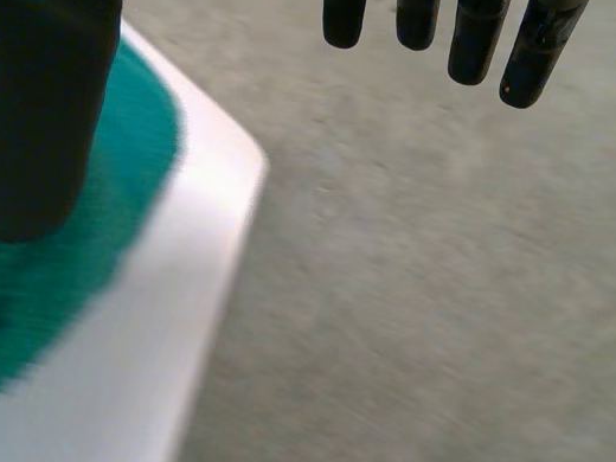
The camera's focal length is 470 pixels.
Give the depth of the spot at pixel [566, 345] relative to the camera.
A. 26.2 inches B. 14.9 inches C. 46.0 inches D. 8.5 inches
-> A
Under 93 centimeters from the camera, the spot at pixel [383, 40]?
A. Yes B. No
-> A
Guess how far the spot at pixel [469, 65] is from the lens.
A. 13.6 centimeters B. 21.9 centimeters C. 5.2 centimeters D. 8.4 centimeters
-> A
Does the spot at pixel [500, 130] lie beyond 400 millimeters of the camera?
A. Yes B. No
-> A
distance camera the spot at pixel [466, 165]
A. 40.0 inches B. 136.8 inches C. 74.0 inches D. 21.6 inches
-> D
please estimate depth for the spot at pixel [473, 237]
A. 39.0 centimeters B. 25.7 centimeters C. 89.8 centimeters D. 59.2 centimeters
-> D
